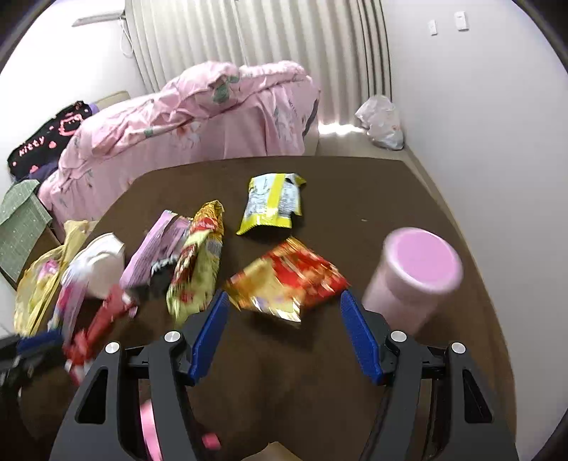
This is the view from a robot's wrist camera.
The distance from the camera to the point at (295, 109) comes out to 65.8 centimetres.
The point at (362, 168) sits 32.8 centimetres from the camera.
In camera coordinates, the point at (166, 100) has a depth of 40.4 centimetres.
Measured from the camera, the point at (119, 276) is 18.1 centimetres away.
The point at (418, 288) is at a depth of 9.7 centimetres.
